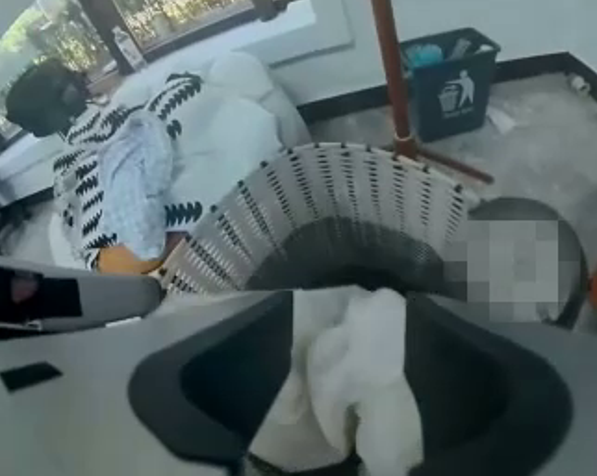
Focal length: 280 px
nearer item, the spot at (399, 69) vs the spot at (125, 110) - The spot at (399, 69).
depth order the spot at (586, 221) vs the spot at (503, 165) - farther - The spot at (503, 165).
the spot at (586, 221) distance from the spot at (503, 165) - 26.9 centimeters.
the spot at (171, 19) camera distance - 95.0 centimeters.
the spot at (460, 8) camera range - 57.2 centimeters.
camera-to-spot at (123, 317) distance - 15.7 centimeters.
